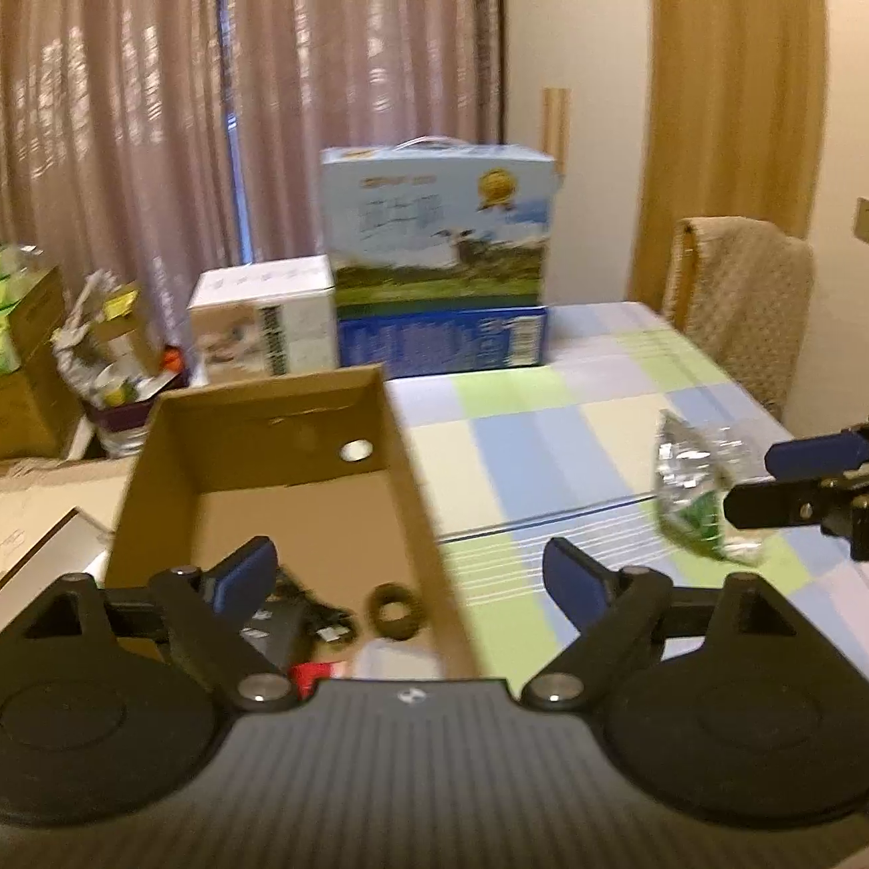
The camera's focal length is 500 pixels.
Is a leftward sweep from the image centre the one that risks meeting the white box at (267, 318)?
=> Yes.
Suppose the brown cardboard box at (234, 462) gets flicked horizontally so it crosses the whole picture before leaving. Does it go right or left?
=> Right.
